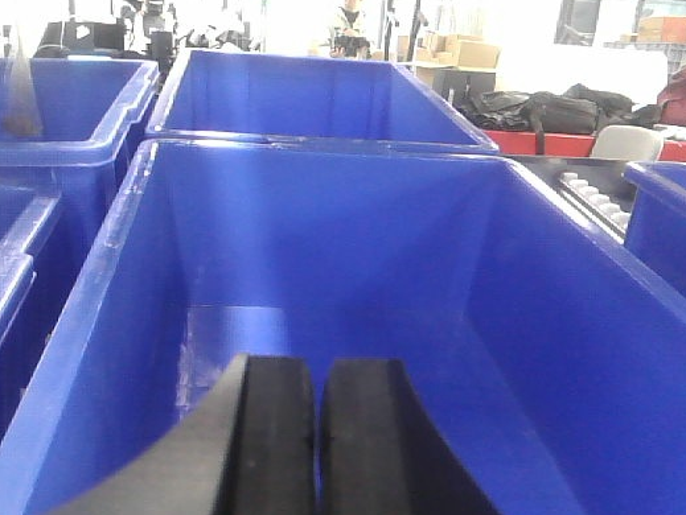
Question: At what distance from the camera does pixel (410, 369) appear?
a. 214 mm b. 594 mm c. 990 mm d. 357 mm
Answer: b

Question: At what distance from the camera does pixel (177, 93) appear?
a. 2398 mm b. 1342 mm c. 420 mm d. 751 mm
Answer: d

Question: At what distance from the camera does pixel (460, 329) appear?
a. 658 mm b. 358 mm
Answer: a

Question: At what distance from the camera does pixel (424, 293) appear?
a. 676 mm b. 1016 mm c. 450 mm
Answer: a

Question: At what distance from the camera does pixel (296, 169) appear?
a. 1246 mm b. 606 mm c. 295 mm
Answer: b

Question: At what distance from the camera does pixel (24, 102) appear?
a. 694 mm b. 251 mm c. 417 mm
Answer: a

